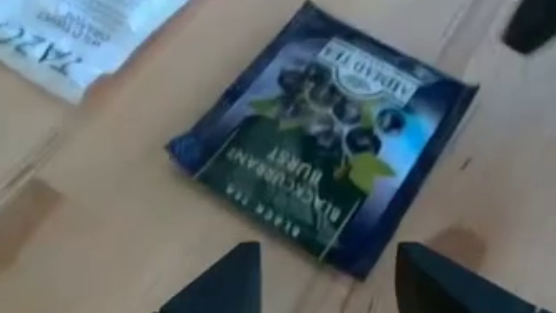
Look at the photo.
Question: Estimate depth: the point at [389, 233].
1. 23.9 cm
2. 14.6 cm
Answer: 2

Question: Estimate depth: the point at [136, 66].
1. 11.4 cm
2. 27.0 cm
3. 41.5 cm
4. 17.5 cm
Answer: 4

Question: Estimate depth: the point at [392, 51].
1. 28.8 cm
2. 17.7 cm
Answer: 2

Question: Estimate depth: the point at [273, 200].
1. 32.2 cm
2. 14.9 cm
Answer: 2

Question: Estimate depth: the point at [434, 153].
1. 4.4 cm
2. 30.3 cm
3. 8.4 cm
4. 15.9 cm
Answer: 4

Question: Estimate depth: the point at [198, 159].
1. 31.3 cm
2. 3.8 cm
3. 15.5 cm
4. 7.7 cm
Answer: 3

Question: how far is the point at [198, 159] from the point at [434, 153] in real life
1. 14.9 cm
2. 6.9 cm
Answer: 2

